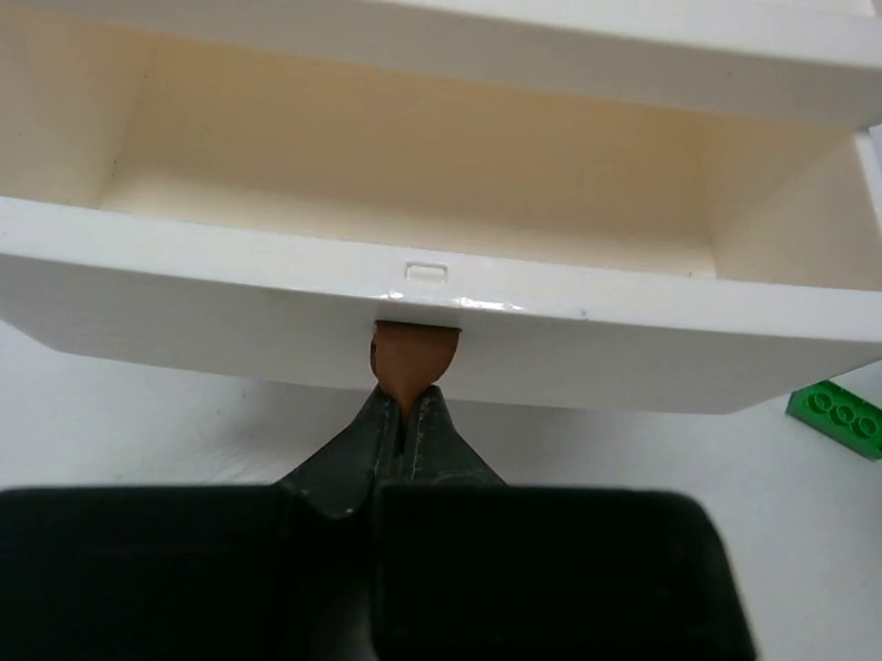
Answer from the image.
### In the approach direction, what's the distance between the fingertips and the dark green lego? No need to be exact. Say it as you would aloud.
four inches

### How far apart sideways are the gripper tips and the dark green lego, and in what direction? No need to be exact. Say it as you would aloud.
eleven inches to the right

